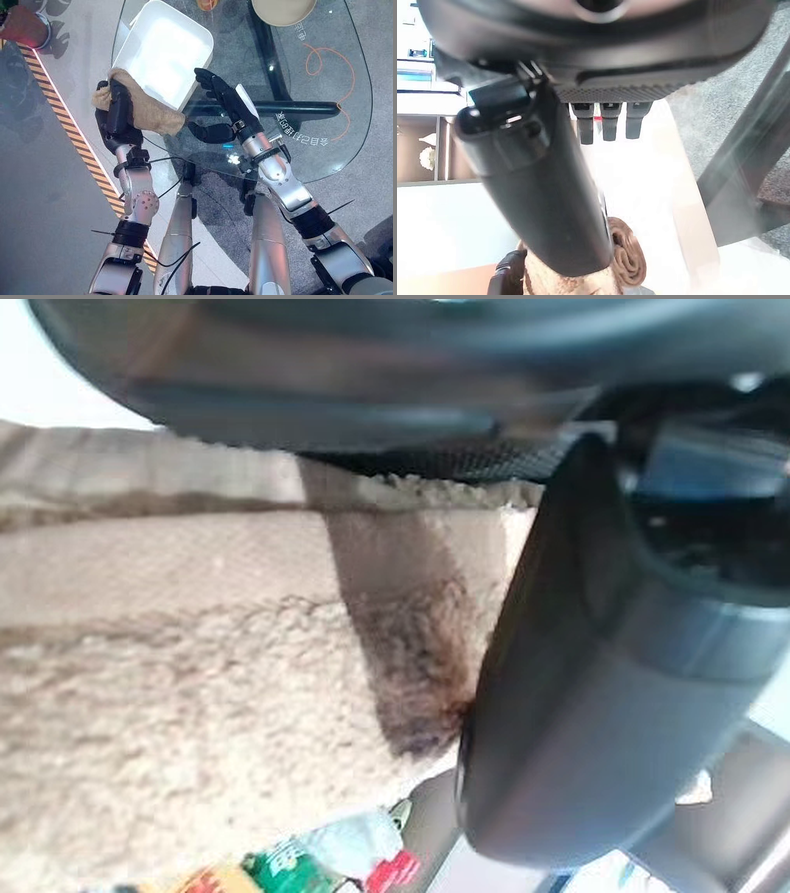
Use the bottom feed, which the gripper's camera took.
point <685, 755>/point <210, 760> farther from lens - Point <210, 760>
depth reading for point <437, 740> - 8.4 cm
measured depth of point <651, 530> - 5.5 cm
point <663, 789> distance to camera - 6.5 cm
point <502, 438> camera distance - 6.7 cm
depth at point <711, 535> - 5.4 cm
